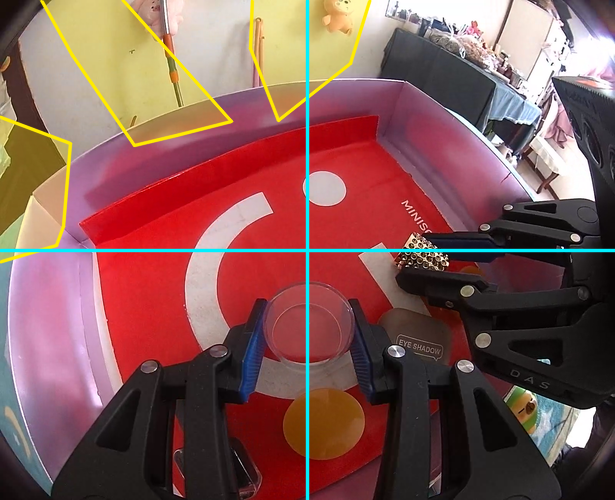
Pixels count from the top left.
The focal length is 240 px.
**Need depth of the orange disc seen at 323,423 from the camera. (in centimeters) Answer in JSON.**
{"estimate_cm": 8.3}

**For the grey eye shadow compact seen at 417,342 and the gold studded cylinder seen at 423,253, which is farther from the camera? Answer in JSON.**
{"estimate": "gold studded cylinder"}

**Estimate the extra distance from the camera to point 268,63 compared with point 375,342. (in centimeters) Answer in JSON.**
{"estimate_cm": 76.4}

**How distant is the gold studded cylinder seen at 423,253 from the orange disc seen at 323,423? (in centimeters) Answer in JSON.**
{"estimate_cm": 10.5}

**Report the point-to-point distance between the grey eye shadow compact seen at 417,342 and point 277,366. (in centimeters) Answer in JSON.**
{"estimate_cm": 7.3}

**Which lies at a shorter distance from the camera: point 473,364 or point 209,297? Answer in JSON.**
{"estimate": "point 473,364"}

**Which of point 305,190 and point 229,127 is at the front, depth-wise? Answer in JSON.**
{"estimate": "point 229,127"}

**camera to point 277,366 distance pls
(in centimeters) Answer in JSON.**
{"estimate_cm": 11.2}

